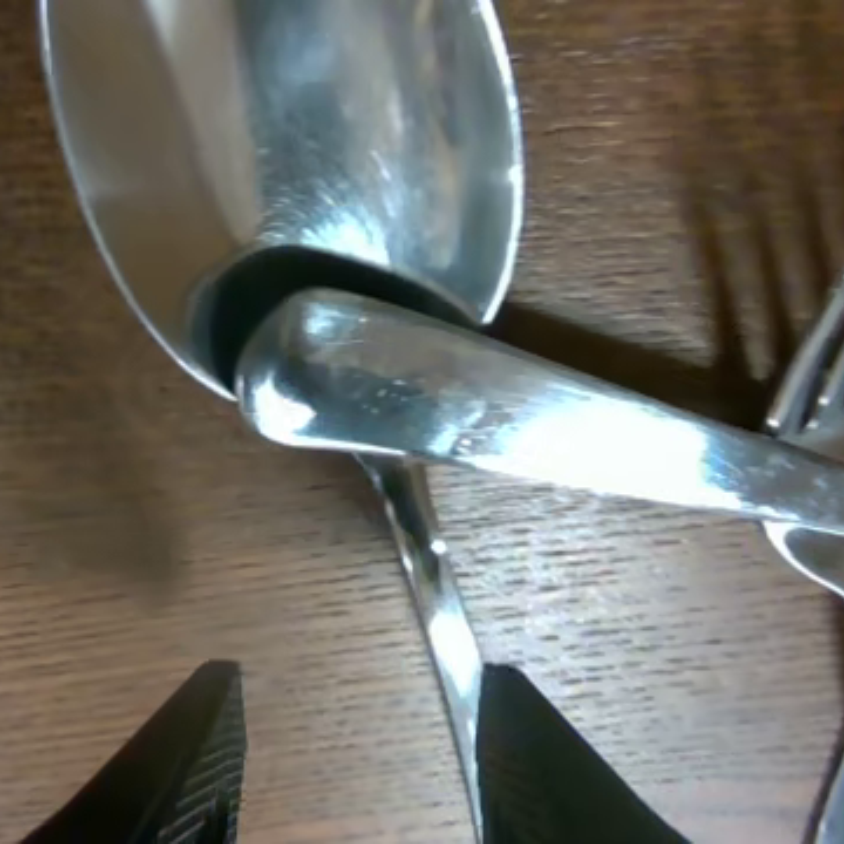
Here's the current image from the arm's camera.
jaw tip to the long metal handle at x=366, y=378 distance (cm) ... 4.2
